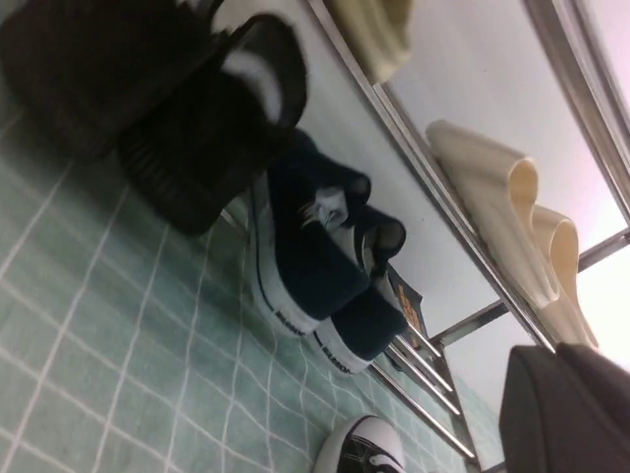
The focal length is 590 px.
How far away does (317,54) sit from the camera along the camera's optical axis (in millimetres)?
745

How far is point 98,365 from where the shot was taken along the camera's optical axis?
0.405 meters

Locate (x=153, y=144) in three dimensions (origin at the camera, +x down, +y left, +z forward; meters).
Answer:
(-0.062, 0.108, 0.399)

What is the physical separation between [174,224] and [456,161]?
488 mm

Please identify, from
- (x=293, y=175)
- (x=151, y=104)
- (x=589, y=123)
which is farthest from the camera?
(x=589, y=123)

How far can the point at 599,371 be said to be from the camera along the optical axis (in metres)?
0.100

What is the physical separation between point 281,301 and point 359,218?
11.9cm

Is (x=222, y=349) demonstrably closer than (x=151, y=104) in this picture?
No

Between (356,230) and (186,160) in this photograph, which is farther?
(356,230)

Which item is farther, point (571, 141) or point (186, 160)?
point (571, 141)

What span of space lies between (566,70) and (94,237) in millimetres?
551

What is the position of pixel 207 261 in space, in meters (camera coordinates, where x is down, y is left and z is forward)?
(0.025, 0.110, 0.609)

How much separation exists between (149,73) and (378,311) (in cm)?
27.0

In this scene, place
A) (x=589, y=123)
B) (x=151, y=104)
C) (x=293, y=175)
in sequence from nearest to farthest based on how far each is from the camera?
(x=151, y=104) < (x=293, y=175) < (x=589, y=123)

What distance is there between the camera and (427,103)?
84.4 cm

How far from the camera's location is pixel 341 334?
514 millimetres

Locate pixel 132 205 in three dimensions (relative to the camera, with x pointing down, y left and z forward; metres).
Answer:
(-0.028, 0.166, 0.543)

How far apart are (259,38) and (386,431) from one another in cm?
38.8

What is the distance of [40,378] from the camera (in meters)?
0.360

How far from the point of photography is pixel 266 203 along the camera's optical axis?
0.512 metres

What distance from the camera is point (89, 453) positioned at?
0.363 meters

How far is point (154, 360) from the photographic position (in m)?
0.458

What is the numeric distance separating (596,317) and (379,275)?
763 mm
